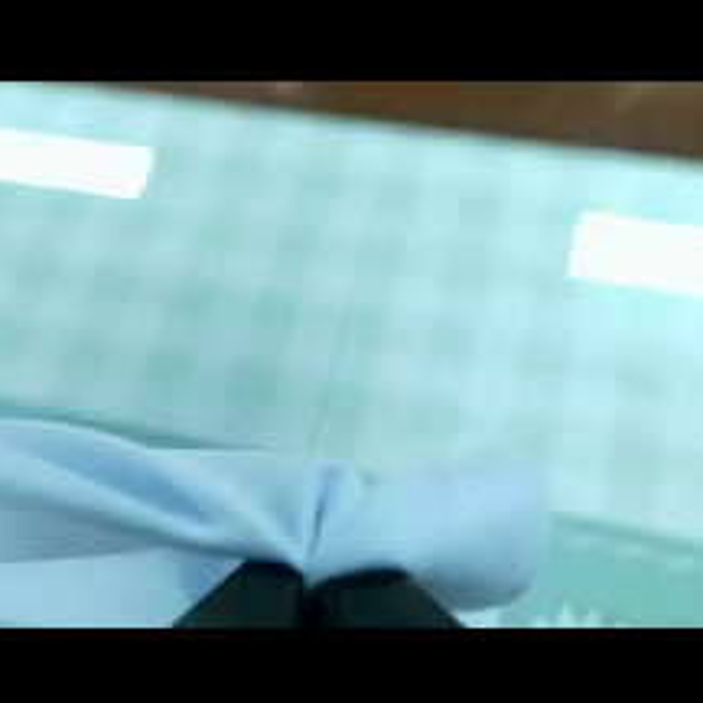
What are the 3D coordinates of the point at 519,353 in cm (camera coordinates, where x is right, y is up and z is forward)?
(14.0, -0.2, 63.6)

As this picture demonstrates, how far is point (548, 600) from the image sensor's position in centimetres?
55.4

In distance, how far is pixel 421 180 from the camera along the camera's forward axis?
2.331 feet

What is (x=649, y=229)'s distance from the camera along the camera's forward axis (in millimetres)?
676

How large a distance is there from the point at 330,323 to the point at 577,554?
274mm

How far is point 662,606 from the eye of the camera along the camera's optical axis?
55.0 centimetres

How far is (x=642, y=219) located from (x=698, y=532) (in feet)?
0.90

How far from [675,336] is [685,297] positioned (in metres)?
0.04

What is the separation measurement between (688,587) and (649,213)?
320 mm

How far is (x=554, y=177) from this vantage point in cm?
70.2

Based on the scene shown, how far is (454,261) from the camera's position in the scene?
0.67 meters

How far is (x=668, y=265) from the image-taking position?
661 mm

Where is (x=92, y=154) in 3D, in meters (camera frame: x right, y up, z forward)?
(-0.256, 0.195, 0.737)

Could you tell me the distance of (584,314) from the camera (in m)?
0.65

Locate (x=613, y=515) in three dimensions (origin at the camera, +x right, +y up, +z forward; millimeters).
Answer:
(200, -126, 578)

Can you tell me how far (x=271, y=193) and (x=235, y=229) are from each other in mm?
50

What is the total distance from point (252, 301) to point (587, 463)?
1.027 ft

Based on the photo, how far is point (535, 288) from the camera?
26.00 inches

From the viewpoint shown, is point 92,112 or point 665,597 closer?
point 665,597

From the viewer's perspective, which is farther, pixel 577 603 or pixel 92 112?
pixel 92 112
